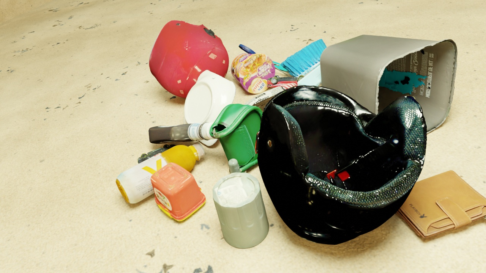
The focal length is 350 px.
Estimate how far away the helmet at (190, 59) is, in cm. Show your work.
Edges: (149, 58), (228, 58)
True size ≈ 22.0 cm
Size in the image = 228 - 149 = 79 px
Distance = focal length * true size / size in the image = 350 * 22.0 / 79 = 97.5 cm
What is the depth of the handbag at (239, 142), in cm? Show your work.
Edges: (240, 104), (241, 171)
True size ≈ 14.1 cm
Size in the image = sqrt((241 - 240)^2 + (171 - 104)^2) = 67 px
Distance = focal length * true size / size in the image = 350 * 14.1 / 67 = 73.7 cm
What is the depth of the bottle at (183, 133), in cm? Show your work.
Edges: (148, 135), (209, 131)
True size ≈ 13.7 cm
Size in the image = sqrt((209 - 148)^2 + (135 - 131)^2) = 61 px
Distance = focal length * true size / size in the image = 350 * 13.7 / 61 = 78.6 cm
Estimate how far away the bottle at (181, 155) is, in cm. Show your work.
Edges: (119, 191), (203, 147)
True size ≈ 19.8 cm
Size in the image = sqrt((203 - 119)^2 + (191 - 147)^2) = 95 px
Distance = focal length * true size / size in the image = 350 * 19.8 / 95 = 72.9 cm
